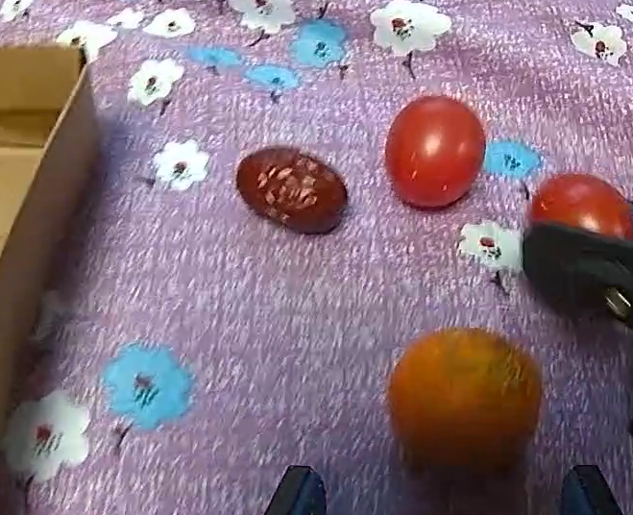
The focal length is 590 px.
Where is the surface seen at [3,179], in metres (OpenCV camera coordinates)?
(-0.106, -0.028, 0.177)

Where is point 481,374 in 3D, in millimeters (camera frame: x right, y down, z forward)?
(32, 23, 112)

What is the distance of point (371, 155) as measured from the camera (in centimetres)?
18.4

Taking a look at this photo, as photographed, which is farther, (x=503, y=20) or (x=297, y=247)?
(x=503, y=20)

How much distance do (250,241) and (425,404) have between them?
73 millimetres

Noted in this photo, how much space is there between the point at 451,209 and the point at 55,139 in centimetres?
11.3

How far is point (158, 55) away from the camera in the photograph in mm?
207

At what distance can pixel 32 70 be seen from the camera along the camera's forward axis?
0.530 ft

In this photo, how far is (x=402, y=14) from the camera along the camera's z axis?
0.647 feet

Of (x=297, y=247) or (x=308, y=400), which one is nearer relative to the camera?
(x=308, y=400)

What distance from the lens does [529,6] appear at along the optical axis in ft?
0.71

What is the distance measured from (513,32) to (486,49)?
1.9 cm

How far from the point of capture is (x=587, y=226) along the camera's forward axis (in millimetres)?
139

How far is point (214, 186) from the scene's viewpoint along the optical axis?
17.8cm

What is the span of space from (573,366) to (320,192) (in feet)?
0.27

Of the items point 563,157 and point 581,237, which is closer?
point 581,237

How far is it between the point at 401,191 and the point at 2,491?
13.2 centimetres

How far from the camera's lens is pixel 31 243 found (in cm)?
13.7

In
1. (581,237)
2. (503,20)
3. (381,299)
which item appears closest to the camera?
(581,237)

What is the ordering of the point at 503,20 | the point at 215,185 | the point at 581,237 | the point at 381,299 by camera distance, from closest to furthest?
the point at 581,237, the point at 381,299, the point at 215,185, the point at 503,20

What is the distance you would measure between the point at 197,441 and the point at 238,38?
0.502 feet

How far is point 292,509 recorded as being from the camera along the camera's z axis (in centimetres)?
10.1

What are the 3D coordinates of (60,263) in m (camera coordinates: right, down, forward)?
(-0.075, 0.000, 0.162)
